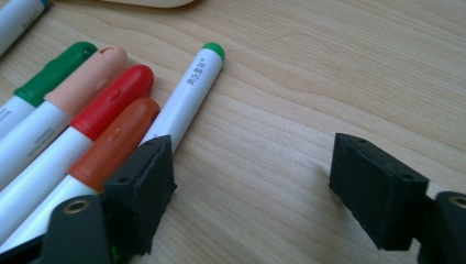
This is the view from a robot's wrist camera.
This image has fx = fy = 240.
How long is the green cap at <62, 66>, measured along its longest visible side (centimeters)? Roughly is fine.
Roughly 4 centimeters
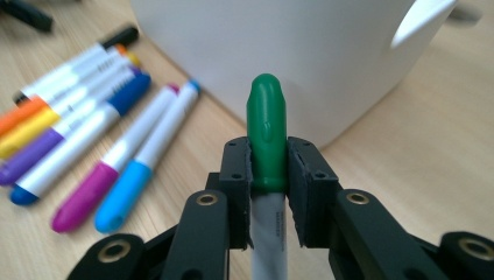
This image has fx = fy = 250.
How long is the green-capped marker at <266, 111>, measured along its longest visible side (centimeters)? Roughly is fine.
Roughly 5 centimeters
